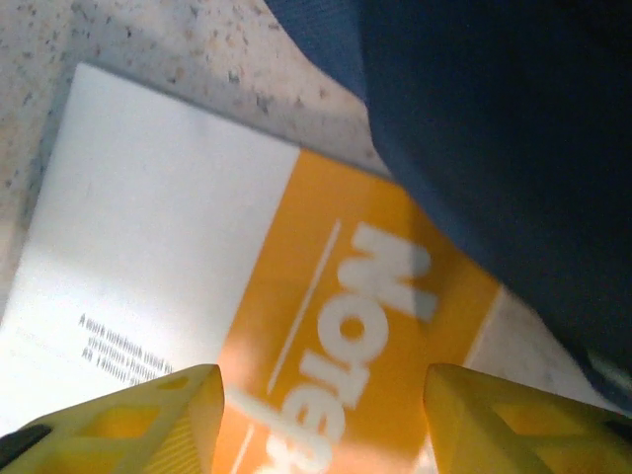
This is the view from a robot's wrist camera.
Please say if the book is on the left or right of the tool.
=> left
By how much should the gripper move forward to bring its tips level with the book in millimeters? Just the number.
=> 34
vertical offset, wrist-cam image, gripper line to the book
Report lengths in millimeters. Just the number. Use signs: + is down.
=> -22
